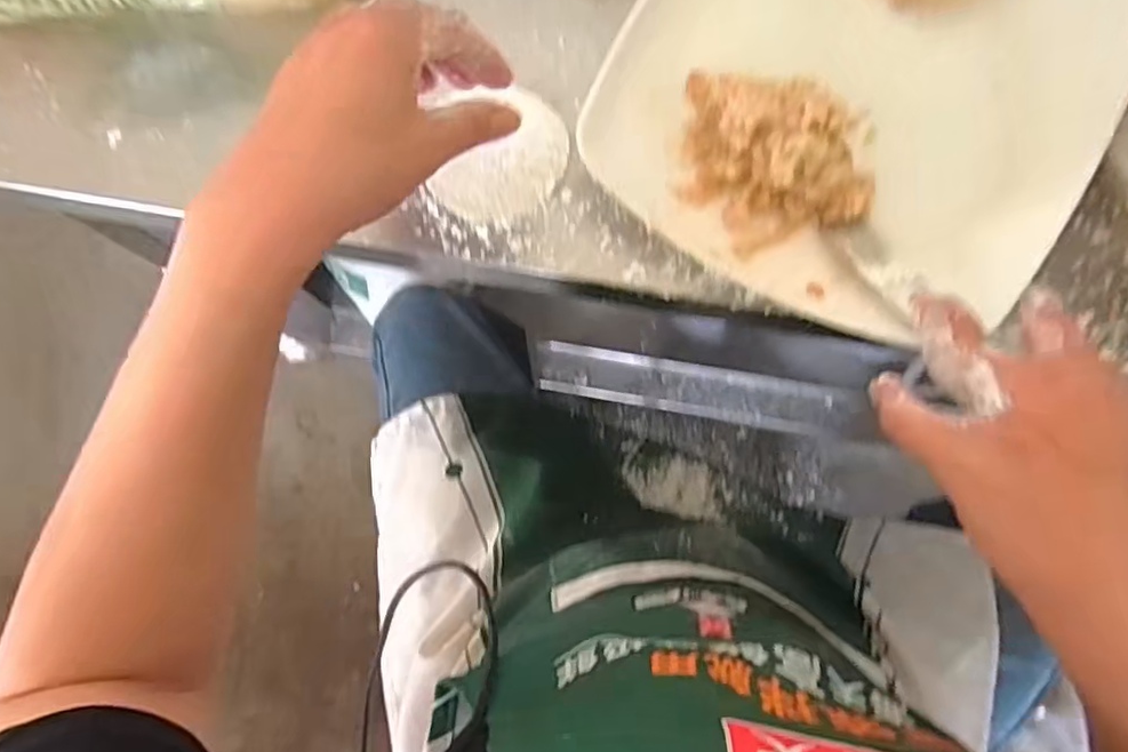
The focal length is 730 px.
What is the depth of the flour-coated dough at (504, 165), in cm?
39.5
